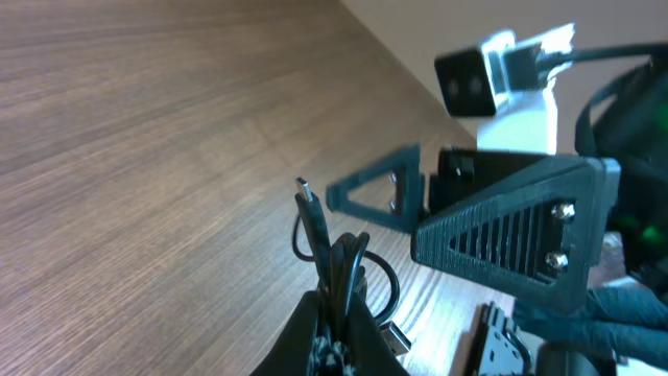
- Is the spot at [421, 64] farther from the camera than the spot at [211, 117], or is it the other way around?
[A] the spot at [421, 64]
[B] the spot at [211, 117]
- A
- Give the depth of the spot at [66, 143] relative to the camera.
[A] 0.474 m
[B] 0.678 m
[C] 0.331 m
[D] 0.970 m
- C
- How far back from the lens is the spot at [430, 38]?
[A] 1.170 m
[B] 0.483 m
[C] 0.751 m
[D] 0.310 m
- C
